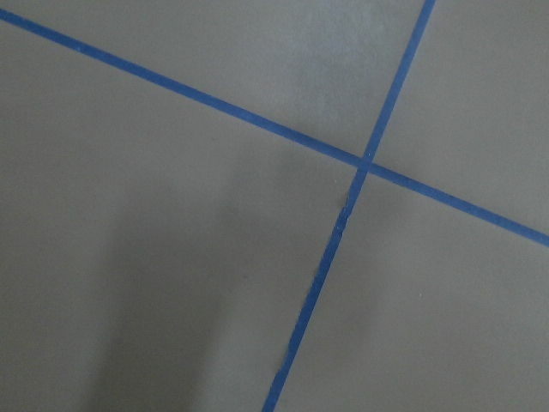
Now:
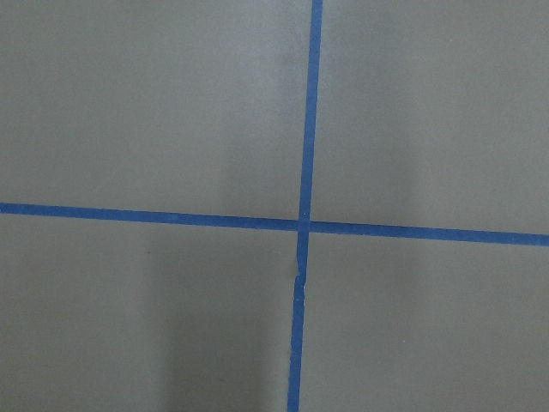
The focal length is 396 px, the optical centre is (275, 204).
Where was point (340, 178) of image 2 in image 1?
[411, 134]
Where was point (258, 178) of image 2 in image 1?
[337, 108]
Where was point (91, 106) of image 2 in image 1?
out of view
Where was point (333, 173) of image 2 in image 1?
[406, 127]
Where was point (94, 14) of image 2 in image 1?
out of view
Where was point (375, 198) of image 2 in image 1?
[436, 162]
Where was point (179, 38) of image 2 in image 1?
out of view
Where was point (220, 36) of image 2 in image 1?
out of view
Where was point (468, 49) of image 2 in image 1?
out of view
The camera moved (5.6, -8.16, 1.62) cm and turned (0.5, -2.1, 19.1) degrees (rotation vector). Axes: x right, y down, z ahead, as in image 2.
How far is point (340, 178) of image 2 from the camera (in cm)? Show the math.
In image 1: (411, 134)
Lens distortion: small
Corrected for the turn = (411, 134) rotated by (-0.5, 2.1, -19.1) degrees = (397, 93)
Shift in y = 93 - 178 = -85 px
Pixels from centre = 93 - 204 = -111 px
Depth = (focal length * move down - pixels from centre * move ahead) / shift = (396 * (-8.16) - (-111) * 1.62) / (-85) = (-3231.36 - (-179.82)) / (-85) = -3051.54 / (-85) = 35.9 cm
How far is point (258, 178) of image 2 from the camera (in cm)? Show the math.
In image 1: (337, 108)
Lens distortion: small
Corrected for the turn = (337, 108) rotated by (-0.5, 2.1, -19.1) degrees = (317, 94)
Shift in y = 94 - 178 = -84 px
Pixels from centre = 94 - 204 = -110 px
Depth = (focal length * move down - pixels from centre * move ahead) / shift = (396 * (-8.16) - (-110) * 1.62) / (-84) = (-3231.36 - (-178.2)) / (-84) = -3053.16 / (-84) = 36.3 cm
